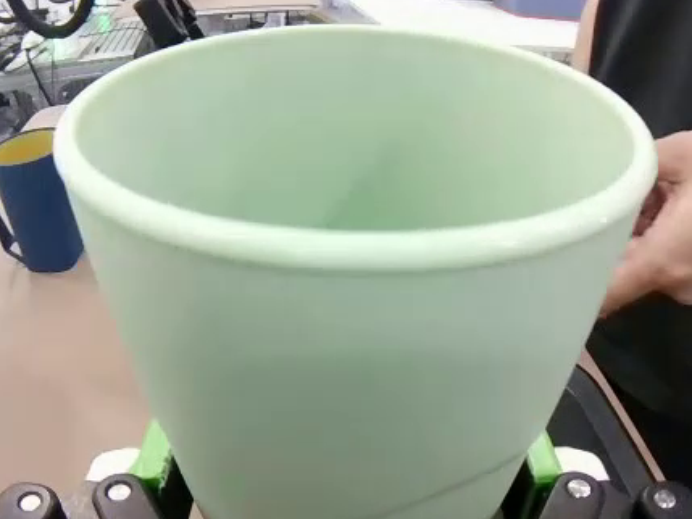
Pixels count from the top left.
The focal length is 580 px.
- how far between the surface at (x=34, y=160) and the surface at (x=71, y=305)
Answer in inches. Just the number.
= 5.0
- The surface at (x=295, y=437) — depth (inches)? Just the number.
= 2.7
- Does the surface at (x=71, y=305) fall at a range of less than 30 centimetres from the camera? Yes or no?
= No
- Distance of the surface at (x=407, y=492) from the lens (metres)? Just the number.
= 0.076
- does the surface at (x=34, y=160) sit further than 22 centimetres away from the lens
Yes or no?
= Yes
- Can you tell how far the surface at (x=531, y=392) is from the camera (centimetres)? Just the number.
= 7.1
